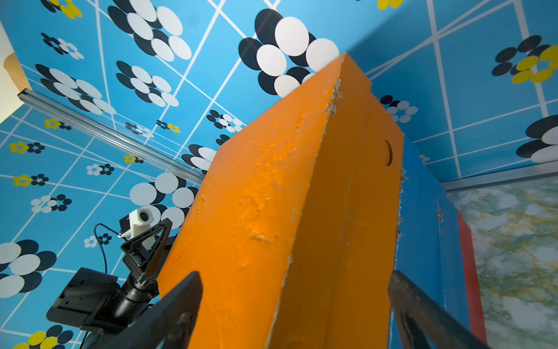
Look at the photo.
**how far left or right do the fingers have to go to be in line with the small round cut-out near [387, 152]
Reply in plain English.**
The side offset from the fingertips to the small round cut-out near [387, 152] works out to 9.7 centimetres right.

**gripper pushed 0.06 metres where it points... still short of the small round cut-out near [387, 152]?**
Yes.

